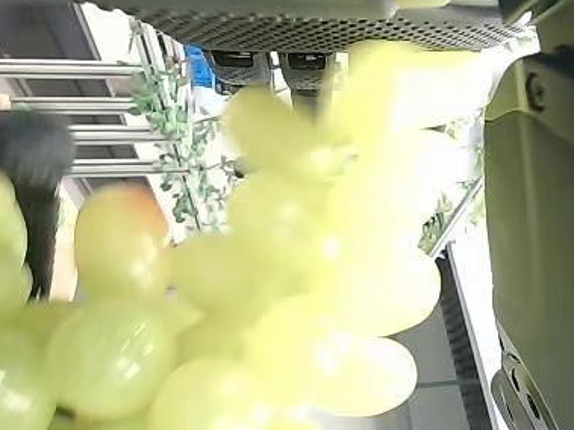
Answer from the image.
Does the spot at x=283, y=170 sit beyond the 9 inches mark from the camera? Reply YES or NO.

NO

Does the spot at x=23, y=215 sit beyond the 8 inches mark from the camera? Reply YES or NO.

NO

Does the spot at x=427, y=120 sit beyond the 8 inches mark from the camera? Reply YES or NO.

NO

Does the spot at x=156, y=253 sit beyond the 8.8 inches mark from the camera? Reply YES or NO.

NO

